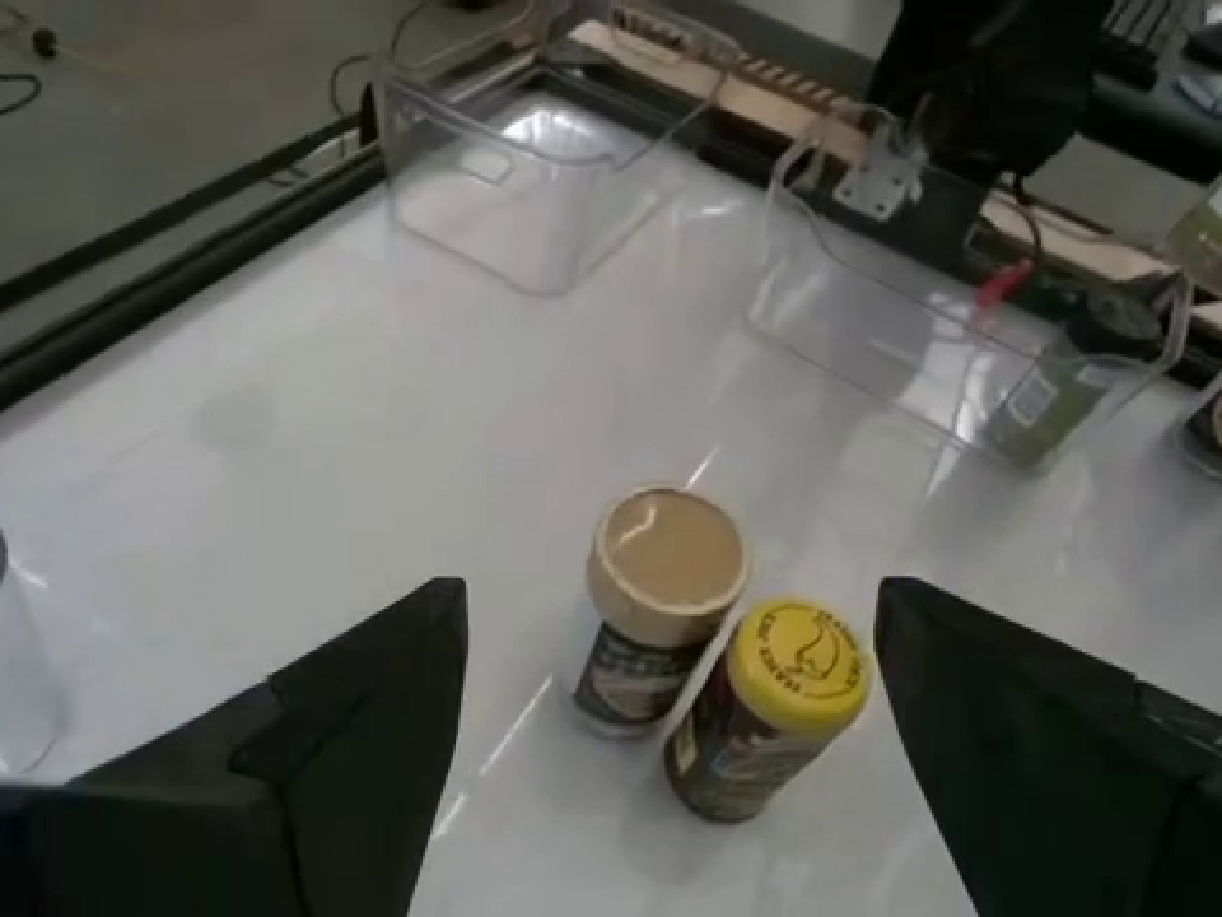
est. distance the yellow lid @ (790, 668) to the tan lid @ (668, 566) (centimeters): 5
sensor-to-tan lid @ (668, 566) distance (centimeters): 30
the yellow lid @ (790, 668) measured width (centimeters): 5
